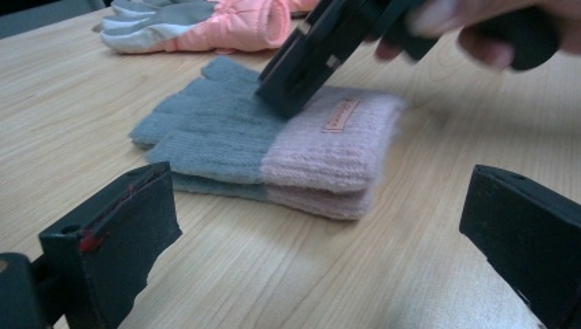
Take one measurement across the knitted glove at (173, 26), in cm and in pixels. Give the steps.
Physical span ≈ 20.1 cm
Edges: (103, 26), (288, 26)
Span in pixels = 288 - 103 = 185 px
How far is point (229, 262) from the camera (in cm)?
13.5
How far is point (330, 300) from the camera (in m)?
0.121
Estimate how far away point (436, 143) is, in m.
0.188
